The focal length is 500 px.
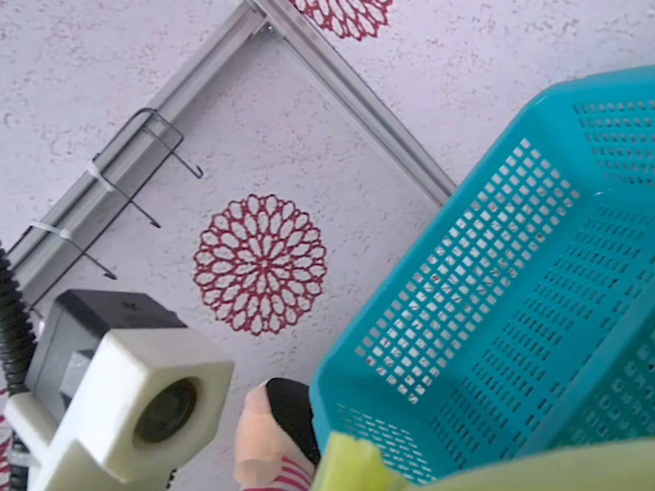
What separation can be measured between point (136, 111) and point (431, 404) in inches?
17.68

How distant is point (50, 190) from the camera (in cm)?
57.9

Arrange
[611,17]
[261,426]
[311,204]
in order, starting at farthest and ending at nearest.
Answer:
[311,204], [261,426], [611,17]

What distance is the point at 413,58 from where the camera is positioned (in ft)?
1.814

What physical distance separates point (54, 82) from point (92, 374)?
0.554 metres

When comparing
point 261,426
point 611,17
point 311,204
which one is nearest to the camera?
point 611,17

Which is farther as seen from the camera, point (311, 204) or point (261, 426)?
point (311, 204)

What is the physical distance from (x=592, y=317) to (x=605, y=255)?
6.1cm

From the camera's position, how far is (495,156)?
45.7 cm

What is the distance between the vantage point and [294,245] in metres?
0.669

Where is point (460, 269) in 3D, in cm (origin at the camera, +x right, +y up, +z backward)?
(13.0, -2.2, -46.7)

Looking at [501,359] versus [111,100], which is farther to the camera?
[111,100]

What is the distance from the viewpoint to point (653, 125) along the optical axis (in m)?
0.353

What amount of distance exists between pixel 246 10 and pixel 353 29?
0.444 ft

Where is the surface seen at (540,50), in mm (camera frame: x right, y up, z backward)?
(192, 163, -424)

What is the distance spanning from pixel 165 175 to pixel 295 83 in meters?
0.200

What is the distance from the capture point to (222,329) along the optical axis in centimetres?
64.2

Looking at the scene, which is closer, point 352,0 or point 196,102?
point 352,0

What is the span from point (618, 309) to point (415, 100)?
0.352 metres

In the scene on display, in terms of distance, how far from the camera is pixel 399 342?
0.469 m

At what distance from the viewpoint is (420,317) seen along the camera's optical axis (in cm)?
46.8

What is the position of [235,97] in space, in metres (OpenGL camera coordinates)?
(-0.111, 0.174, -0.639)

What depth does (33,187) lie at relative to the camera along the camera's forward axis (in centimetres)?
57.4
